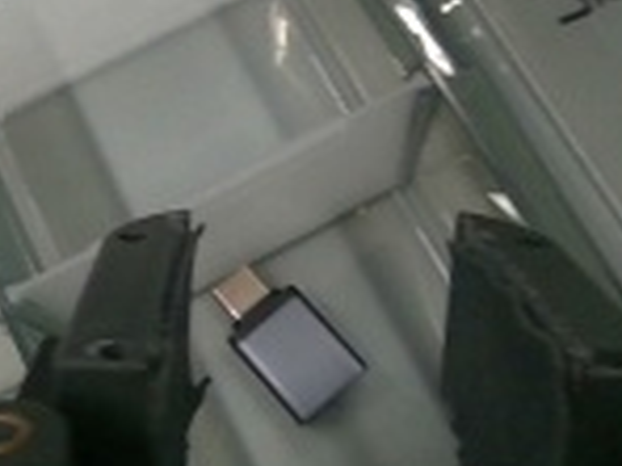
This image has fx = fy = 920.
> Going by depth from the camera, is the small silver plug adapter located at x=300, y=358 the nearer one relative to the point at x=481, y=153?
Nope.
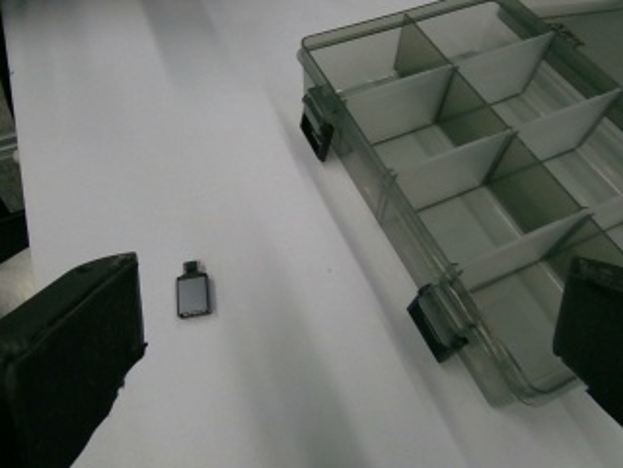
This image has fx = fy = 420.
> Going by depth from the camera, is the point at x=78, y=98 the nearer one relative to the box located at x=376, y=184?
Nope.
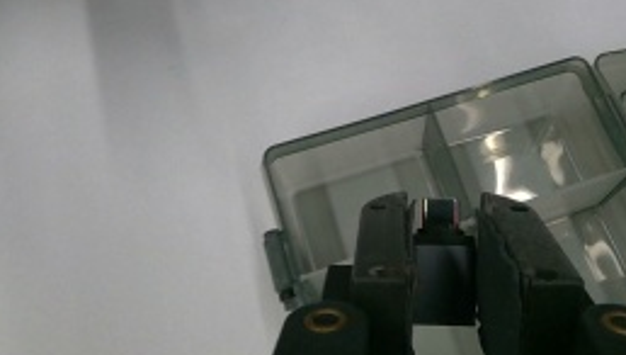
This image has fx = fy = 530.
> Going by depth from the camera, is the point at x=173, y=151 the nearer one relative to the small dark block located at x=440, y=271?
Nope.
